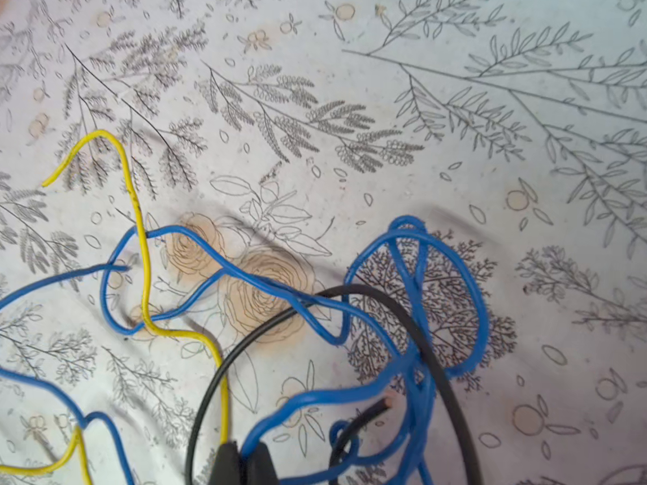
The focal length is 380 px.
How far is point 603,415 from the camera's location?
0.470ft

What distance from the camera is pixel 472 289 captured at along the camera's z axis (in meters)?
0.153

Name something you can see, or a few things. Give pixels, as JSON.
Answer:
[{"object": "blue cable", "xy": [5, 301]}, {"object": "yellow cable", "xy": [147, 272]}, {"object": "black cable", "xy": [467, 444]}]

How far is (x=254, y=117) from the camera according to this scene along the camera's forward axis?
0.576 ft

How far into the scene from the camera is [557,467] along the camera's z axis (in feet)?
0.461

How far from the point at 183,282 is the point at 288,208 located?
56mm

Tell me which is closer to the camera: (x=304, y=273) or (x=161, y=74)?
(x=304, y=273)

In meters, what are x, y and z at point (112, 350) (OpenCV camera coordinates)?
(-0.096, 0.046, 0.157)

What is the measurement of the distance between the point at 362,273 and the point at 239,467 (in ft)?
0.297

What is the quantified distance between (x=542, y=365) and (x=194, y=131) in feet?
0.541

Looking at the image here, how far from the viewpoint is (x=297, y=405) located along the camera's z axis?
0.131 meters

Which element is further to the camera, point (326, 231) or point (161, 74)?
point (161, 74)

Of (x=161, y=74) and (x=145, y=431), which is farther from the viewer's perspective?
(x=161, y=74)

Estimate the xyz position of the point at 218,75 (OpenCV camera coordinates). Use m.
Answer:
(-0.052, -0.077, 0.182)

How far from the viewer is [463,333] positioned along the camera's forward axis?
0.151m

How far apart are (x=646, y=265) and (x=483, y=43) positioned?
96 millimetres

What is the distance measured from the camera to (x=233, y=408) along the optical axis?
0.489 feet

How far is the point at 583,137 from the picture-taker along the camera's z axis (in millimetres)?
163
